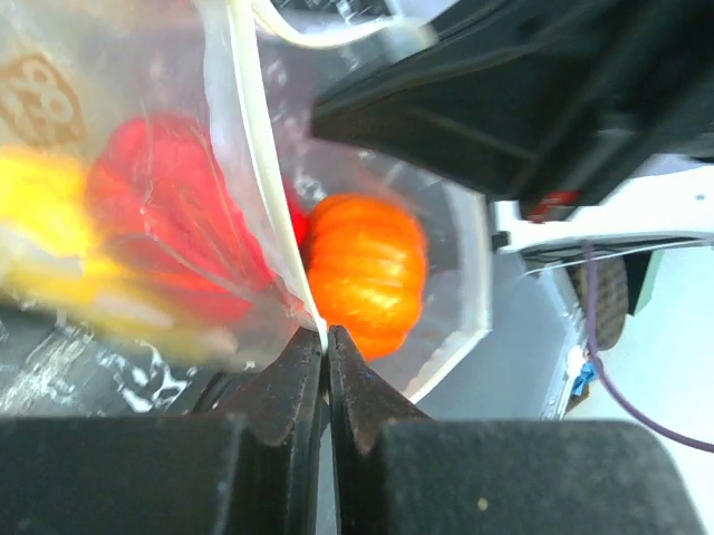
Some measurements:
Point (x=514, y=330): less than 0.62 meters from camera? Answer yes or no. No
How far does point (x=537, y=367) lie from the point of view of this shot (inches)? 32.7 inches
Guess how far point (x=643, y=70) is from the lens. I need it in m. 0.132 meters
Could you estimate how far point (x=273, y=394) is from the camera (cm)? 8.6 centimeters
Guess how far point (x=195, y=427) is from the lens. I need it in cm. 3.2 centimeters
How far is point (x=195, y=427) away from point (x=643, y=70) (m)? 0.147 meters
